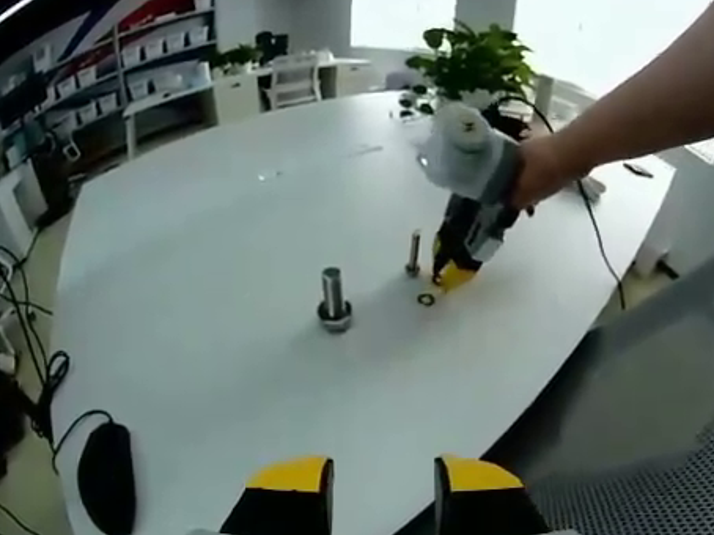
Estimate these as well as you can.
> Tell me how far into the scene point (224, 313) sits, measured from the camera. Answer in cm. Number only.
36
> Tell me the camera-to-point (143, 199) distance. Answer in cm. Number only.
63
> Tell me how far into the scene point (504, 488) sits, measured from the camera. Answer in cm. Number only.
7
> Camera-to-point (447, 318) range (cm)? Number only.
35
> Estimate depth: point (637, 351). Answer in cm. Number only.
24
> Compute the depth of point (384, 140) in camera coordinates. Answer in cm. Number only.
80
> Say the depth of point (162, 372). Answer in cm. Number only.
30
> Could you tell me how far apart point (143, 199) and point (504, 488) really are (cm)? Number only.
80
